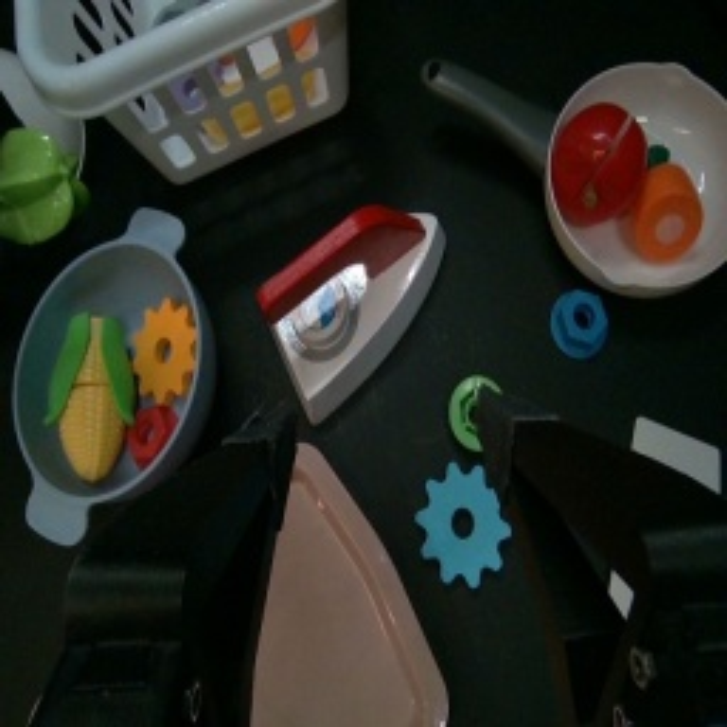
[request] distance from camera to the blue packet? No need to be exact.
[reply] no blue packet in view
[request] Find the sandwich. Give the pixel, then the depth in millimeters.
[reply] not found
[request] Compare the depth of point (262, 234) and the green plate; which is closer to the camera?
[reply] green plate not visible
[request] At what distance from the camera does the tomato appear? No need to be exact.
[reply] around 257 millimetres
